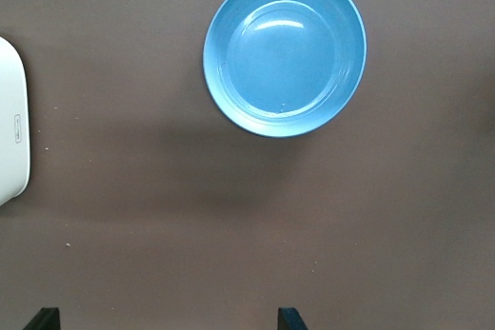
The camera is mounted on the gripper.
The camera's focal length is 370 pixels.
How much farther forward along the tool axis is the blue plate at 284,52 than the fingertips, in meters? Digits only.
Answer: 0.324
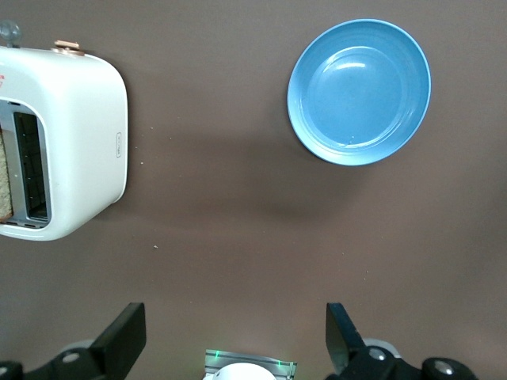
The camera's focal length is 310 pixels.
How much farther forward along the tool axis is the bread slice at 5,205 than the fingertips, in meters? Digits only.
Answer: 0.198
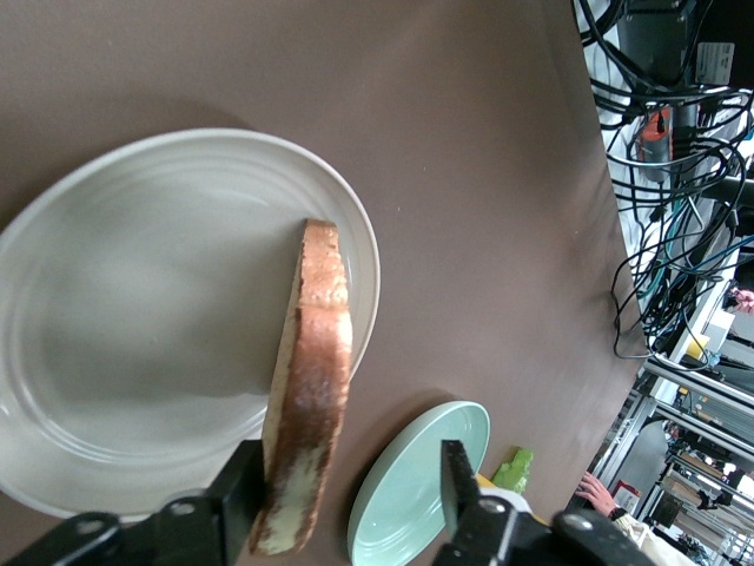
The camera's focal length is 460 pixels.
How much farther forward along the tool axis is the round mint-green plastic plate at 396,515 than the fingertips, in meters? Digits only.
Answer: 0.292
